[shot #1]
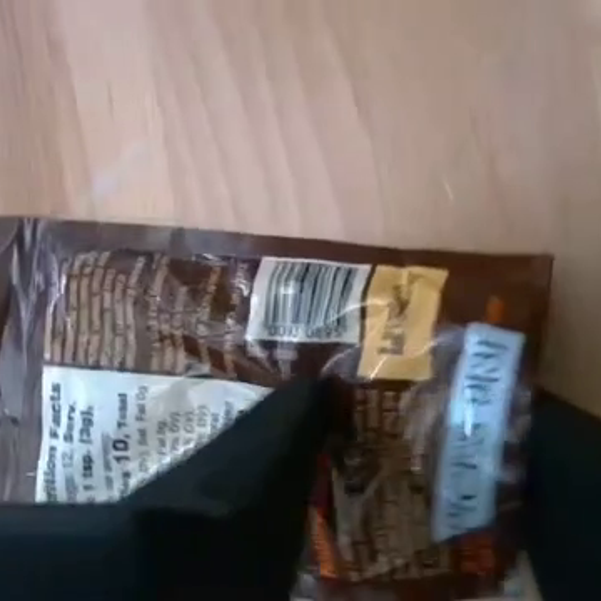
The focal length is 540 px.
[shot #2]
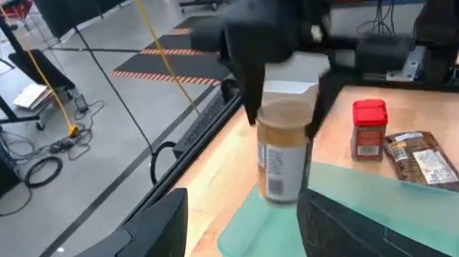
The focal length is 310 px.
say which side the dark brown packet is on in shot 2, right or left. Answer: right
